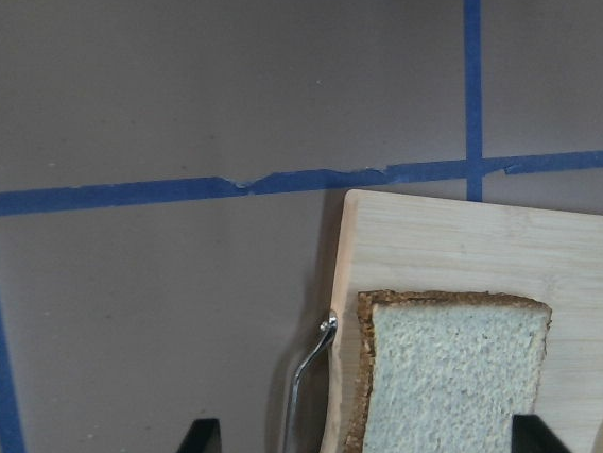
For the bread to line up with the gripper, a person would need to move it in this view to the left.
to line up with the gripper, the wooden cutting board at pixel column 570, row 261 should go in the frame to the left.
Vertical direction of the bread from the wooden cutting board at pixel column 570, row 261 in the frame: down
